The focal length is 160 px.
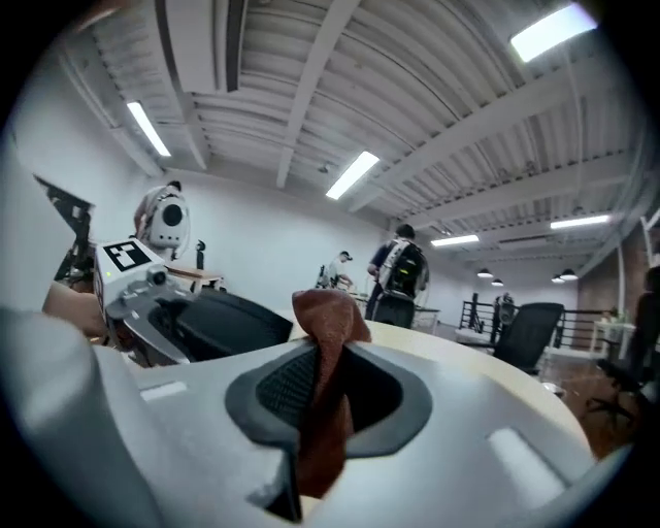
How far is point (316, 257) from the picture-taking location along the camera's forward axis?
3434mm

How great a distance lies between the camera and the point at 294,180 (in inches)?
127.84

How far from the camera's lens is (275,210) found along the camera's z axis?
10.273 ft

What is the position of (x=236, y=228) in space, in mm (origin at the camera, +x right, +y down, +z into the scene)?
(-1927, -731, 2839)

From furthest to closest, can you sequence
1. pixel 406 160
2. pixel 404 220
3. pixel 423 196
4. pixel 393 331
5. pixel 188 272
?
pixel 404 220 > pixel 423 196 > pixel 406 160 > pixel 188 272 > pixel 393 331

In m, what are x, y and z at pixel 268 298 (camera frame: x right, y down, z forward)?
(-1.297, 0.708, 3.047)

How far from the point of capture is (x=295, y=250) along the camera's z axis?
128.90 inches

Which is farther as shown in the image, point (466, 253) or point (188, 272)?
point (466, 253)

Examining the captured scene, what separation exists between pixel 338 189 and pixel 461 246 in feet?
16.13

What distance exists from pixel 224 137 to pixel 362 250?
385.1 centimetres

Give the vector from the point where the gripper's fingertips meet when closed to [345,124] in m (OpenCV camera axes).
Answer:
(0.207, -1.986, 1.605)

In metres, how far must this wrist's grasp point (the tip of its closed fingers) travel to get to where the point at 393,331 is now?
0.72

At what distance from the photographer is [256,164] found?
2.83 m

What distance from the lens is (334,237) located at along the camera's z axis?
3.60 meters

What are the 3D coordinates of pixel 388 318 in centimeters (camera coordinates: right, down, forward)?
(42.3, 40.2, 108.9)

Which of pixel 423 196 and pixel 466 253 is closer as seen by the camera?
pixel 423 196

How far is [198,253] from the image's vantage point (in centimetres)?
210.6

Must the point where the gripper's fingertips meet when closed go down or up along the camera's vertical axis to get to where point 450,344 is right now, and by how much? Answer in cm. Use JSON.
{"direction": "down", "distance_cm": 29.0}

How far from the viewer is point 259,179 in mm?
2983

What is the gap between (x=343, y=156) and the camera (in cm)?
234.3

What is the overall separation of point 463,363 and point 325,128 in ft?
9.08

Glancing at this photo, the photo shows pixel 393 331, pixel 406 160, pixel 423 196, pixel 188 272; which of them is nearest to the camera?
pixel 393 331

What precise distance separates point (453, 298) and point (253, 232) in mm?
6691

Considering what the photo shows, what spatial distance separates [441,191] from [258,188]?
12.484 ft

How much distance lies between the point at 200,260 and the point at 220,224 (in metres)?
0.94

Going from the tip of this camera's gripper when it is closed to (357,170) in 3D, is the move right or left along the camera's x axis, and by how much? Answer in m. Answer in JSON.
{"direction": "right", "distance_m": 0.347}

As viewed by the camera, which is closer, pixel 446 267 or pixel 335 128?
pixel 335 128
